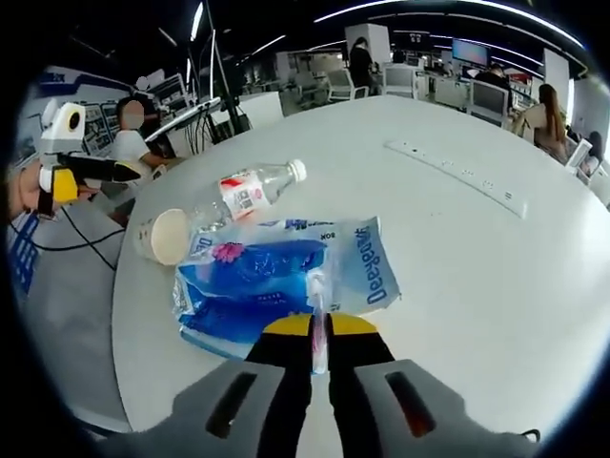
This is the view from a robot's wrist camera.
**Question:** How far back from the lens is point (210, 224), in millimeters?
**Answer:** 233 millimeters

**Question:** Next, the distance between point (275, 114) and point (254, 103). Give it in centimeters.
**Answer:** 27 centimeters

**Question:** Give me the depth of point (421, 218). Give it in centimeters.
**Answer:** 21 centimeters

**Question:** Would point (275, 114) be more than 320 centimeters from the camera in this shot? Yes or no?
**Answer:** no

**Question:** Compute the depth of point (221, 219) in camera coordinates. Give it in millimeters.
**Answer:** 238 millimeters

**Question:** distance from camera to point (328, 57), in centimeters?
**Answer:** 405 centimeters

